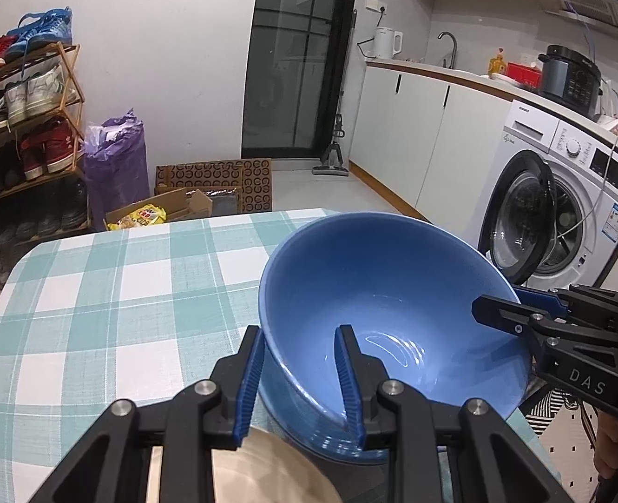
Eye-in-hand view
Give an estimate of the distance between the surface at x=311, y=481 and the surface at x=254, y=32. The distance of the surface at x=311, y=481 from the surface at x=254, y=32 is about 1926 mm.
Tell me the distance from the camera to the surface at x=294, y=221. The depth of the surface at x=294, y=221 is 533 mm.
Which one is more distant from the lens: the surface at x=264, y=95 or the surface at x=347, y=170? In this photo, of the surface at x=264, y=95 and the surface at x=347, y=170, the more distant one is the surface at x=347, y=170.
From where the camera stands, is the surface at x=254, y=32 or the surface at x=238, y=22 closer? In this photo, of the surface at x=254, y=32 and the surface at x=238, y=22, the one closer to the camera is the surface at x=238, y=22.
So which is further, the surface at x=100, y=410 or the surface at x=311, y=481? Between the surface at x=100, y=410 and the surface at x=311, y=481, the object deeper in the scene is the surface at x=100, y=410.
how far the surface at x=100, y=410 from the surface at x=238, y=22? The estimated distance from the surface at x=238, y=22 to the surface at x=100, y=410 is 1195 mm.
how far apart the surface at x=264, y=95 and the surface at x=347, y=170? The vector from the surface at x=264, y=95 to the surface at x=347, y=170 has a length of 815 mm.
